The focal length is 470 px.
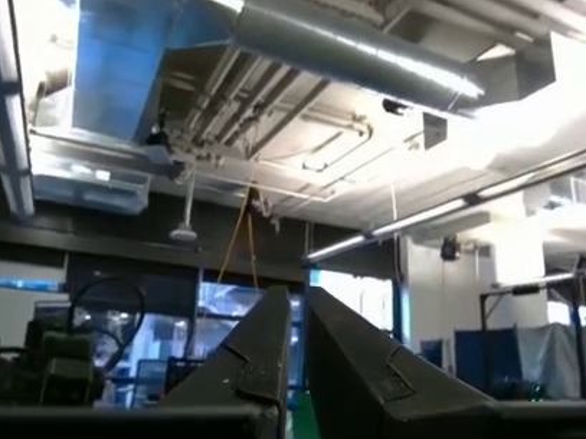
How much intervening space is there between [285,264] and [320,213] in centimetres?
59.2

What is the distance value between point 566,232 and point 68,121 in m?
3.992

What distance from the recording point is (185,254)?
4.270 metres

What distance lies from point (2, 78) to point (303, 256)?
10.274 feet

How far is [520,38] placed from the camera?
92.87 inches

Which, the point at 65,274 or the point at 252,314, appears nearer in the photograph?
the point at 252,314

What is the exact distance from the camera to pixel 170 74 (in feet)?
9.809

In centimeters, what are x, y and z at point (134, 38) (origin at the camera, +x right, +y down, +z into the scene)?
(-73.6, -84.1, 215.8)

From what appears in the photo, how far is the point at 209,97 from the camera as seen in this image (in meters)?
3.117

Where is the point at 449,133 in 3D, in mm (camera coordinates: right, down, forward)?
(922, -510, 2861)

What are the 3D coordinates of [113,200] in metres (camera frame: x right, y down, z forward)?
(-1.526, -0.159, 3.916)

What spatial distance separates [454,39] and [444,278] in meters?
2.506

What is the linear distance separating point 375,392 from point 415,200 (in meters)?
4.202

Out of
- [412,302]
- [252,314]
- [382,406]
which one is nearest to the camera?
[382,406]

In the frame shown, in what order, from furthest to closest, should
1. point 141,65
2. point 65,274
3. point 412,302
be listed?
point 412,302 → point 65,274 → point 141,65

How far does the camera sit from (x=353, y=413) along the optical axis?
0.235ft

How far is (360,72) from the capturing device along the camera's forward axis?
2.187 meters

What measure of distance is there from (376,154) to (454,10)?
139.0 cm

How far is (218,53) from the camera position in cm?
277.4

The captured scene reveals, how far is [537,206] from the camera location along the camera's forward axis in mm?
3535

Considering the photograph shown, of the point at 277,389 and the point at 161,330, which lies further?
the point at 161,330

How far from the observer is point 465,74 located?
7.767 ft
